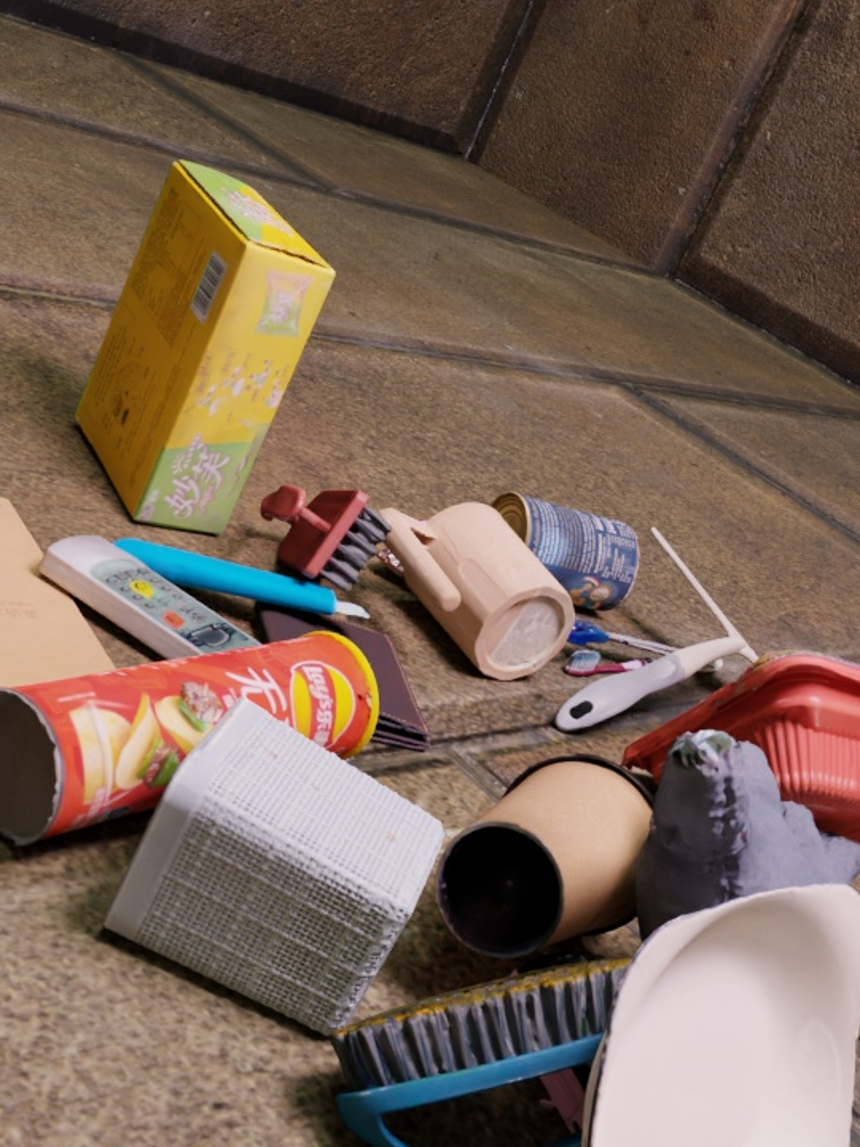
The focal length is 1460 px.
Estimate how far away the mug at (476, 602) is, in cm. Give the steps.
Opposite edges: (386, 507), (530, 675)
True size ≈ 15.1 cm
Size in the image = √((530 - 386)² + (675 - 507)²) = 221 px
Depth = focal length × true size / size in the image = 1460 × 15.1 / 221 = 99.8 cm
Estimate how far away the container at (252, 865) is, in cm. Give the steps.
Opposite edges: (155, 807), (403, 930)
True size ≈ 11.9 cm
Size in the image = √((403 - 155)² + (930 - 807)²) = 277 px
Depth = focal length × true size / size in the image = 1460 × 11.9 / 277 = 62.7 cm
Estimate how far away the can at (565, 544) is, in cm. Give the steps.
Opposite edges: (513, 492), (610, 609)
True size ≈ 12.0 cm
Size in the image = √((610 - 513)² + (609 - 492)²) = 152 px
Depth = focal length × true size / size in the image = 1460 × 12.0 / 152 = 115.3 cm
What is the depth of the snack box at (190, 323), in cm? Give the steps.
Opposite edges: (266, 198), (129, 514)
True size ≈ 23.7 cm
Size in the image = √((266 - 129)² + (514 - 198)²) = 344 px
Depth = focal length × true size / size in the image = 1460 × 23.7 / 344 = 100.6 cm
